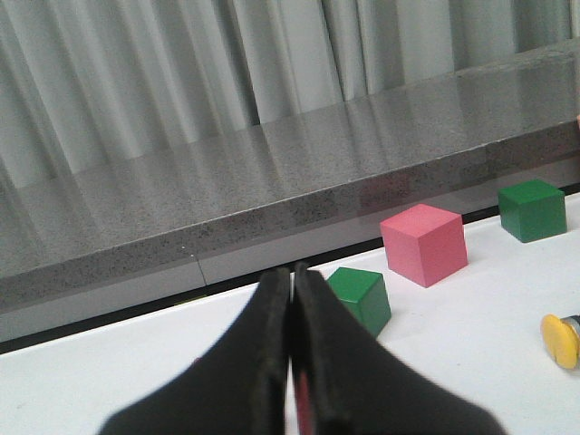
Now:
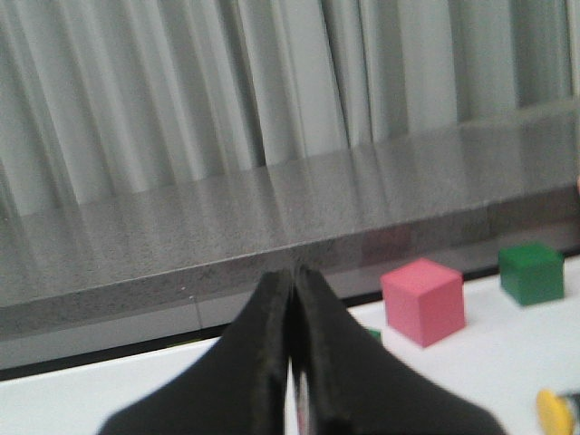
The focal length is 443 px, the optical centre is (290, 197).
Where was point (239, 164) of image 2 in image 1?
[233, 124]
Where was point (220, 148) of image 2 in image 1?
[213, 110]
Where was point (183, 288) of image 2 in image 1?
[183, 247]
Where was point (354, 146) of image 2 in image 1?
[349, 99]
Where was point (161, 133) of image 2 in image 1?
[151, 98]
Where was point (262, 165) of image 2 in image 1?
[256, 124]
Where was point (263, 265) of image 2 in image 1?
[260, 219]
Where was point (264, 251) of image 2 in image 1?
[262, 205]
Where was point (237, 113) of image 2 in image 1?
[228, 73]
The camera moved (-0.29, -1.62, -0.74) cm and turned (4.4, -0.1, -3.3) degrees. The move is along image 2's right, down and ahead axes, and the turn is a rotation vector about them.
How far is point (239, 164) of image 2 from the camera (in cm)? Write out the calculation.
Match in image 1: (233, 124)
Lens distortion: small
With the camera's turn undone = (233, 124) rotated by (-4.4, 0.1, 3.3) degrees = (238, 155)
Parallax in y = 155 - 164 = -9 px, too small to triangulate
Estimated depth ≈ 117.1 cm
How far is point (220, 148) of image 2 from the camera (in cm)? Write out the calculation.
Match in image 1: (213, 110)
Lens distortion: small
With the camera's turn undone = (213, 110) rotated by (-4.4, 0.1, 3.3) degrees = (219, 141)
Parallax in y = 141 - 148 = -7 px, too small to triangulate
Estimated depth ≈ 118.1 cm
